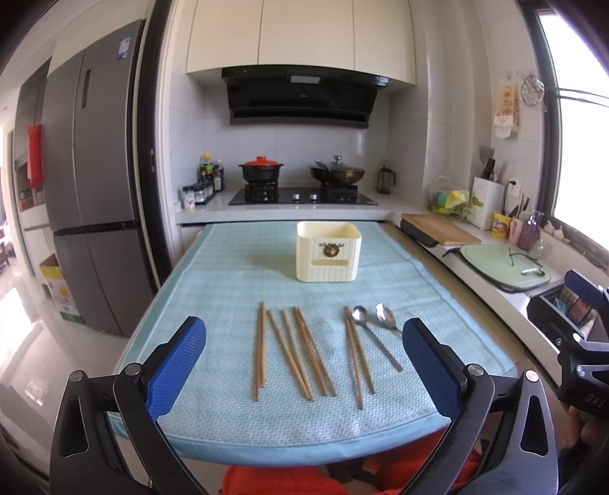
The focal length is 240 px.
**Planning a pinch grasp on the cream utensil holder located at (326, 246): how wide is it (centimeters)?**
15.7

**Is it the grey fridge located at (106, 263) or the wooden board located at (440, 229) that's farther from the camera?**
grey fridge

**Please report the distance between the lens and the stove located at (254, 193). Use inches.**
46.8

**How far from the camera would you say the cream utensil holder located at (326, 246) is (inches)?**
22.0

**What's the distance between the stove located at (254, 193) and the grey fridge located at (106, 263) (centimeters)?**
92.5

